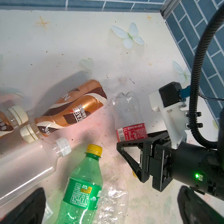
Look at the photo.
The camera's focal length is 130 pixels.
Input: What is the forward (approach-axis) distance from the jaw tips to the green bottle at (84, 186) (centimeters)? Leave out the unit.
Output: 8.2
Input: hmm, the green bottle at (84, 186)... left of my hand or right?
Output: left
